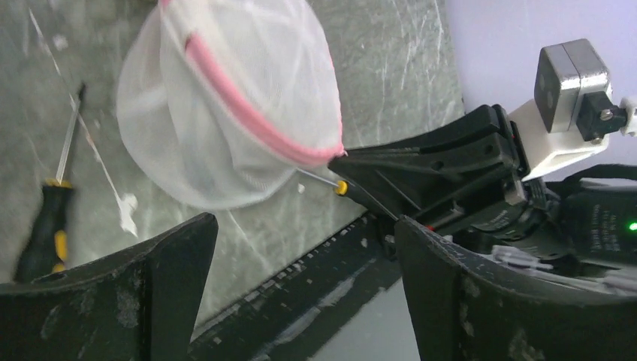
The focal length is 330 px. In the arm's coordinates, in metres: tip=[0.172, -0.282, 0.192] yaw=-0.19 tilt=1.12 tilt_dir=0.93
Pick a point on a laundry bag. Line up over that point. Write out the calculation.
Laundry bag: at (228, 104)
Going straight down, the gripper lands at: (173, 209)
Offset right in the image ~ -0.018 m (as if seen from straight overhead; perspective puts the point's pixel right of the landing spot)
Offset up in the image ~ 0.060 m
Image right, in the arm's axes = (cos(yaw), sin(yaw)) = (cos(-0.19), sin(-0.19)) = (0.982, -0.189)
Image up, in the arm's axes = (-sin(yaw), cos(yaw)) = (0.189, 0.982)
Move = offset right * image right + offset up * image up = -0.018 * (0.982, -0.189) + 0.060 * (0.189, 0.982) = (-0.006, 0.062) m
Goal = tip + move = (0.172, -0.282) + (-0.006, 0.062) = (0.166, -0.220) m
Distance to move = sqrt((-0.006)**2 + 0.062**2) = 0.062 m
Lined up already (within 0.02 m)? 0.062 >= 0.02, so no
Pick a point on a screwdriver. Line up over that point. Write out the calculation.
Screwdriver: at (45, 253)
Going straight down, the gripper lands at: (173, 209)
Offset right in the image ~ -0.086 m
Offset up in the image ~ -0.028 m
Image right, in the arm's axes = (cos(yaw), sin(yaw)) = (cos(-0.19), sin(-0.19)) = (0.982, -0.189)
Image up, in the arm's axes = (-sin(yaw), cos(yaw)) = (0.189, 0.982)
Move = offset right * image right + offset up * image up = -0.086 * (0.982, -0.189) + (-0.028) * (0.189, 0.982) = (-0.090, -0.011) m
Goal = tip + move = (0.172, -0.282) + (-0.090, -0.011) = (0.082, -0.293) m
Distance to move = sqrt((-0.090)**2 + (-0.011)**2) = 0.091 m
Lined up already (within 0.02 m)? 0.091 >= 0.02, so no
